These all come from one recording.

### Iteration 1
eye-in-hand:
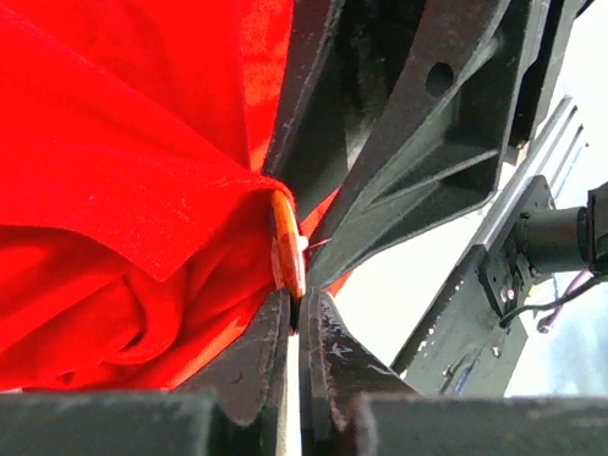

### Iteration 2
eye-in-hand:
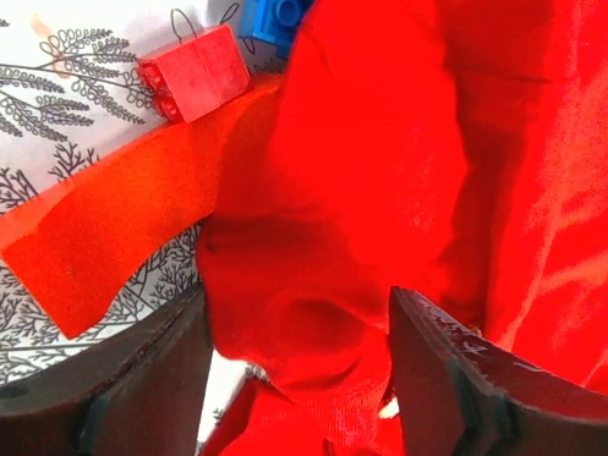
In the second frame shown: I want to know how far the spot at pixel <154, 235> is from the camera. about 5.1 inches
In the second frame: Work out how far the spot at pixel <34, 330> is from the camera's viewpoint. about 5.1 inches
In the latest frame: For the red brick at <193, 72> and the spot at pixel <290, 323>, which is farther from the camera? the spot at pixel <290, 323>
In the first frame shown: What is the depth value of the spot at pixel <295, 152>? about 6.7 inches
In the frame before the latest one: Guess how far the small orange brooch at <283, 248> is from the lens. about 5.6 inches
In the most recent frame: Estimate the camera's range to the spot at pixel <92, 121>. about 4.9 inches
